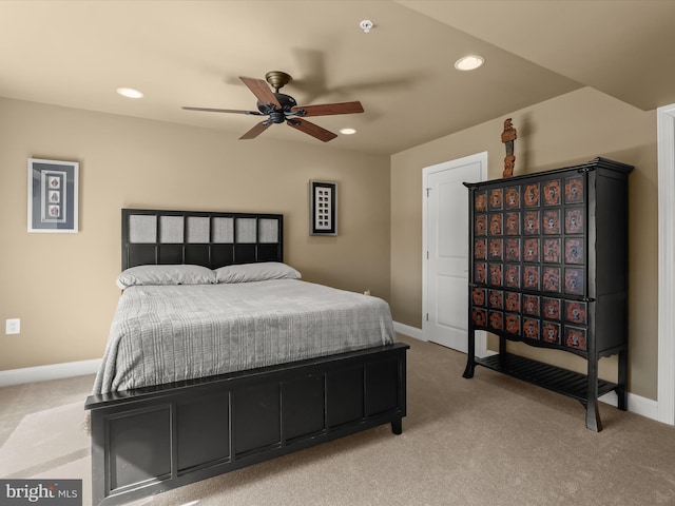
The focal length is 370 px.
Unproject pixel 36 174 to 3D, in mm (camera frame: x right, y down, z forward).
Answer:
(-2671, -697, 3252)

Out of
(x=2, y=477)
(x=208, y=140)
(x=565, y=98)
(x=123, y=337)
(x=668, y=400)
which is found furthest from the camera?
(x=208, y=140)

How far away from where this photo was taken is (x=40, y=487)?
6.13 feet

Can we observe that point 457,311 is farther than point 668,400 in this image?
Yes

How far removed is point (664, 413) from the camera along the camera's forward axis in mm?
2516

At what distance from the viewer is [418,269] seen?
4.73 m

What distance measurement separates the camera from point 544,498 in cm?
176

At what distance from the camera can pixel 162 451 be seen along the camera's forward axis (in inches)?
65.1

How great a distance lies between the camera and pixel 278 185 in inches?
173

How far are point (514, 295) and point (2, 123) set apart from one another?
456cm

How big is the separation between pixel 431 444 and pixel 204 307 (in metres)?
1.62

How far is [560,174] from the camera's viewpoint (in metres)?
2.61

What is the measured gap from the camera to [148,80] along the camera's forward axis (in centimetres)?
283

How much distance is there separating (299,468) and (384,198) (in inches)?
149

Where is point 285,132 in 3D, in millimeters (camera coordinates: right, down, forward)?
(-584, -1351, 4102)

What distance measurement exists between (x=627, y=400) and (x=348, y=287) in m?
3.02

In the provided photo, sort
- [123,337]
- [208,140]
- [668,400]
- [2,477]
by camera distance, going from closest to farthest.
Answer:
[123,337] → [2,477] → [668,400] → [208,140]

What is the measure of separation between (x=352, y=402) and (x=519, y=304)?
160 centimetres

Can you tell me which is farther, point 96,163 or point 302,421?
point 96,163

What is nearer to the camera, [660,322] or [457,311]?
[660,322]

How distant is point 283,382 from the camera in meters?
1.94

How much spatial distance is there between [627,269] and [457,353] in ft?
6.16

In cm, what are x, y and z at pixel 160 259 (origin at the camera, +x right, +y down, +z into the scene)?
(-179, 7, 371)
